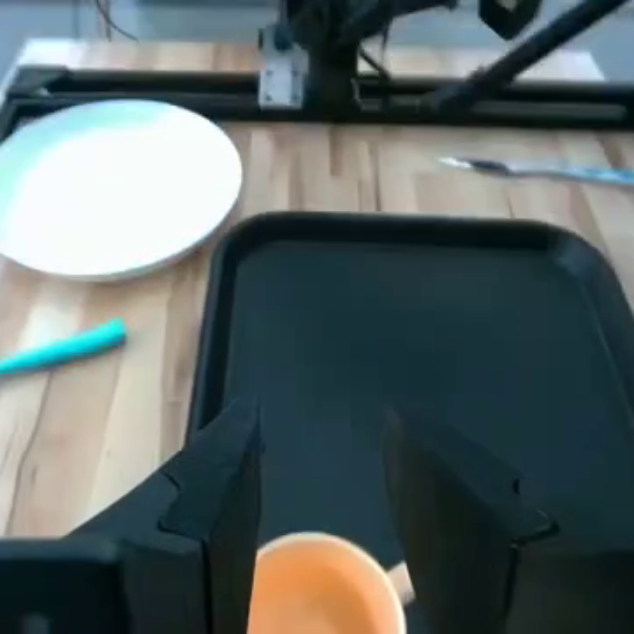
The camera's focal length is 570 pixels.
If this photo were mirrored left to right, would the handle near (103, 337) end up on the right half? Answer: yes
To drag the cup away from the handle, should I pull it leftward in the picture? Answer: no
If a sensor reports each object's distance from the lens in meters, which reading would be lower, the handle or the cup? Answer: the cup
